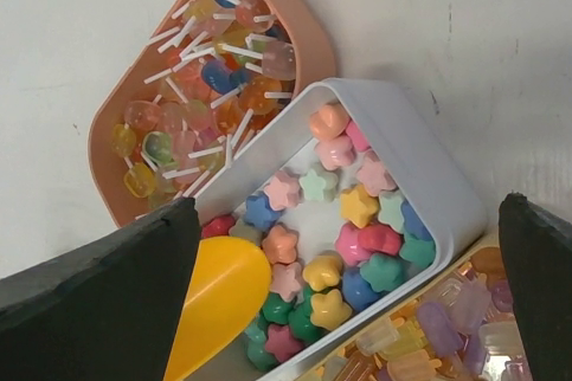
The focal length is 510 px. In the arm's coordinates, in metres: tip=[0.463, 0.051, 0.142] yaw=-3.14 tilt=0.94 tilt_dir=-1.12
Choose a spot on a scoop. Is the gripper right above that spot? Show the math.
Scoop: at (230, 281)
Spot straight below the gripper: (476, 167)
Gap right in the image ≈ -0.111 m
Gap up in the image ≈ -0.060 m
Image right, in the arm's axes = (cos(yaw), sin(yaw)) = (cos(-3.14), sin(-3.14)) = (-1.000, -0.002)
Image up, in the arm's axes = (-sin(yaw), cos(yaw)) = (0.002, -1.000)
Move = gap right · image right + gap up · image up = -0.111 · (-1.000, -0.002) + (-0.060) · (0.002, -1.000) = (0.111, 0.060) m
Target = tip + move = (0.463, 0.051) + (0.111, 0.060) = (0.574, 0.111) m
Distance to move = √(0.111² + 0.060²) = 0.126 m
Lined up (within 0.02 m)? 0.126 ≥ 0.02, so no
